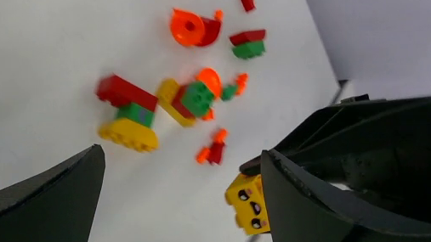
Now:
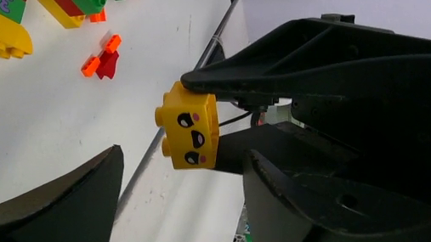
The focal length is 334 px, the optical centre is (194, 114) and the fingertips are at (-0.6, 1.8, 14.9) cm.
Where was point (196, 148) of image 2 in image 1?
[256, 215]
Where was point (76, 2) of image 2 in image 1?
[189, 108]
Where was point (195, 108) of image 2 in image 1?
[248, 185]
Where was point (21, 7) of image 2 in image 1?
[151, 117]
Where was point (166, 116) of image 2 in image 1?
[231, 196]
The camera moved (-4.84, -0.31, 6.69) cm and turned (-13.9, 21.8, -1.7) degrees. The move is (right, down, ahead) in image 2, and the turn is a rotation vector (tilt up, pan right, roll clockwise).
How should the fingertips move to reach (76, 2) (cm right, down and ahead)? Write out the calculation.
In image 1: (189, 108)
Lens distortion: small
Corrected for the turn = (189, 108) rotated by (13.9, -21.8, 1.7) degrees = (53, 18)
Disparity in x = 53 - 76 = -23 px
Pixels from centre = 53 - 194 = -141 px
Depth = (focal length * move right - pixels from centre * move ahead) / disparity = (334 * (-4.84) - (-141) * 6.69) / (-23) = (-1616.56 - (-943.29)) / (-23) = -673.27 / (-23) = 29.3 cm
Right of the camera = (x - centre x) * depth / focal length = (76 - 194) * 29.3 / 334 = -10.4 cm
Down from the camera = (y - centre y) * depth / focal length = (2 - 114) * 29.3 / 334 = -9.8 cm
From the fingertips = (right, down, depth) - fingertips = (-10.4, -9.8, 29.3) - (-0.6, 1.8, 14.9) = (-9.8, -11.6, 14.4) cm
Between the fingers? no
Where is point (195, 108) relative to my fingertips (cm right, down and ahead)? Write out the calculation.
In image 1: (248, 185)
Lens distortion: small
Corrected for the turn = (248, 185) rotated by (13.9, -21.8, 1.7) degrees = (118, 102)
Disparity in x = 118 - 195 = -77 px
Pixels from centre = 118 - 194 = -76 px
Depth = (focal length * move right - pixels from centre * move ahead) / disparity = (334 * (-4.84) - (-76) * 6.69) / (-77) = (-1616.56 - (-508.44)) / (-77) = -1108.12 / (-77) = 14.4 cm
Right of the camera = (x - centre x) * depth / focal length = (195 - 194) * 14.4 / 334 = 0.0 cm
Down from the camera = (y - centre y) * depth / focal length = (108 - 114) * 14.4 / 334 = -0.3 cm
From the fingertips = (right, down, depth) - fingertips = (0.0, -0.3, 14.4) - (-0.6, 1.8, 14.9) = (0.6, -2.1, -0.5) cm
Between the fingers? maybe
